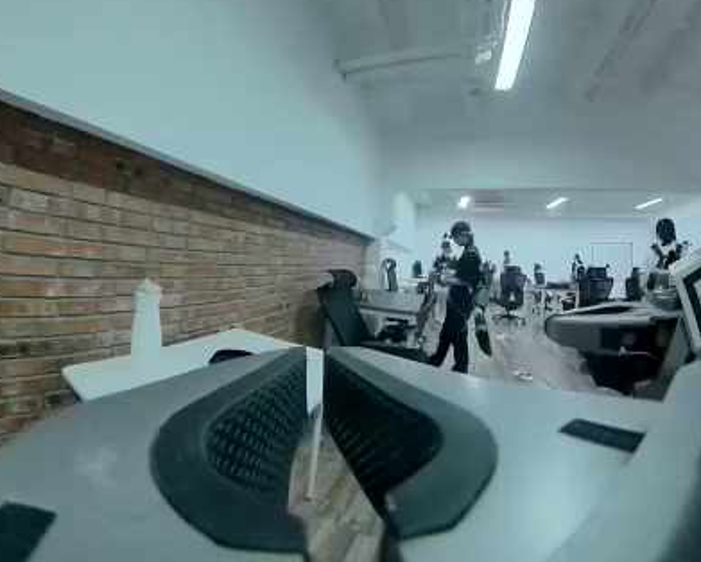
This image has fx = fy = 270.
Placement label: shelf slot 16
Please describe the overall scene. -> The scene is a large indoor workspace with a brick and white wall on the left and bright strip lights on the ceiling. Desks and black office chairs are spread across the room, and a person in dark clothing stands near the middle. Two dark gripper fingers with a textured inner surface occupy the foreground.
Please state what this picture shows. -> The picture shows an open office space with desks, chairs and several people, viewed from behind the dark, textured fingers of a gripper.
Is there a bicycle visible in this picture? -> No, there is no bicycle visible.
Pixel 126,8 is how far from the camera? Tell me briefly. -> That's 36.5 cm.
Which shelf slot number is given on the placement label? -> The placement label gives shelf slot 16.
